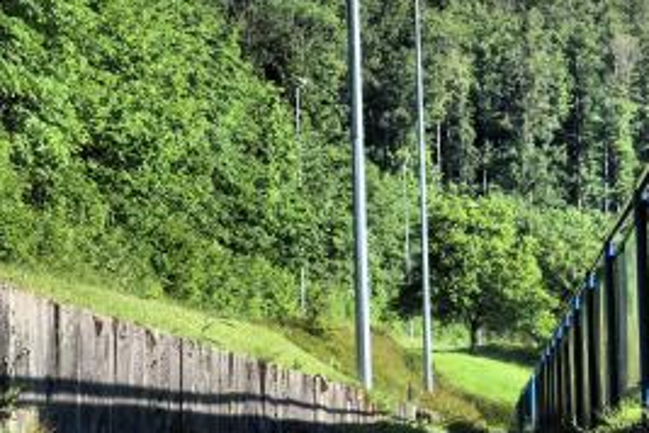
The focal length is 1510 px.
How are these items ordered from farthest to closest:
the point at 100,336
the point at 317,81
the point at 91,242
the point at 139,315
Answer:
the point at 317,81 → the point at 91,242 → the point at 139,315 → the point at 100,336

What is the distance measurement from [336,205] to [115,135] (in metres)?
22.5

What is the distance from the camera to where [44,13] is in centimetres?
2561

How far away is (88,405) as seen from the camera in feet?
36.6

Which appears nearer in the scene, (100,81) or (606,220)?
(606,220)

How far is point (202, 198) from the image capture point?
1456 inches

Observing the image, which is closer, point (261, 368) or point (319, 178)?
point (261, 368)

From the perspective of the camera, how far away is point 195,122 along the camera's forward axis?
38569 millimetres

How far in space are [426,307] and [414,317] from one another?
1340 inches

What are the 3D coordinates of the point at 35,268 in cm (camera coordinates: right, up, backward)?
(-339, -61, -1755)

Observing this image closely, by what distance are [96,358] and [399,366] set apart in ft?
115

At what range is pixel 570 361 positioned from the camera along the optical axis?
681 inches

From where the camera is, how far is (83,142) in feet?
91.0

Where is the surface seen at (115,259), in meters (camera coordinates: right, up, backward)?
(-3.84, -0.77, -27.66)

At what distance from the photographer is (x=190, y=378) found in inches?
596

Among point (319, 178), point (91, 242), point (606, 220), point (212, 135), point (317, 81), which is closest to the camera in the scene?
point (606, 220)

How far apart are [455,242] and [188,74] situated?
129 ft

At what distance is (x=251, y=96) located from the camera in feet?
156

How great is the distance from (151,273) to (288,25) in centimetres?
4654

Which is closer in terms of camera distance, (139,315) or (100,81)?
(139,315)

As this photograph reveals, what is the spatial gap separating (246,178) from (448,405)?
8698mm

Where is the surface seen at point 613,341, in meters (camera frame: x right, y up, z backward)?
(2.27, -0.99, -12.11)

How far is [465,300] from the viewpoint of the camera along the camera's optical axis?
260 feet
